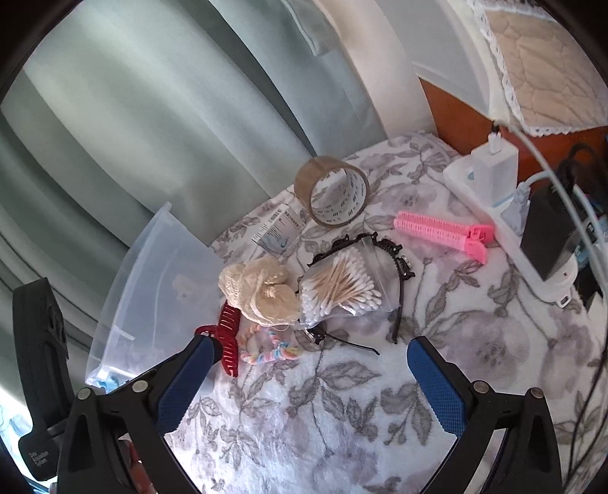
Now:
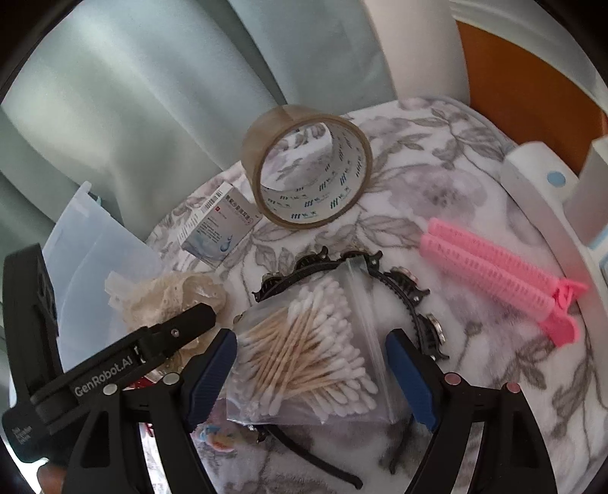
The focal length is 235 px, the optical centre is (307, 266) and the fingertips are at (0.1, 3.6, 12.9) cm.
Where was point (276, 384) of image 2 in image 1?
[328, 298]
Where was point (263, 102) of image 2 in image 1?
[299, 150]
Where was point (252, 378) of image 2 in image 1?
[315, 297]
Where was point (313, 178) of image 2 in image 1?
[336, 199]
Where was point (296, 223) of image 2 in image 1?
[330, 224]
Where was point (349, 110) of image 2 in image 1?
[355, 150]
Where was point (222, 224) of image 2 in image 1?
[283, 229]
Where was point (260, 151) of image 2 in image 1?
[310, 186]
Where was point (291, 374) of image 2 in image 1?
[336, 293]
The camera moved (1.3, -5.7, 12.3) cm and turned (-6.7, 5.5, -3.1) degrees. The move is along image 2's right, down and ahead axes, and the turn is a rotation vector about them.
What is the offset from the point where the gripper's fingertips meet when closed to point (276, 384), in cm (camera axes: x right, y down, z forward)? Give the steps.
In image 1: (328, 298)
Lens distortion: too large to triangulate
Depth: about 10.9 cm
Right of the camera: about -1.6 cm
Down from the camera: about 6.0 cm
Offset = (right, down, depth) - fingertips = (-1.6, 6.0, 10.9) - (0.1, 3.6, 12.9) = (-1.7, 2.4, -2.0) cm
Would closing now pinch that exact spot? maybe
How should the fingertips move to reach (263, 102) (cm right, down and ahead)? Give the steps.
In image 1: (299, 150)
Lens distortion: too large to triangulate
Depth: about 20.5 cm
Right of the camera: about -4.7 cm
Down from the camera: about -17.8 cm
Offset = (right, down, depth) - fingertips = (-4.7, -17.8, 20.5) - (0.1, 3.6, 12.9) = (-4.8, -21.4, 7.6) cm
Would closing now pinch that exact spot? no
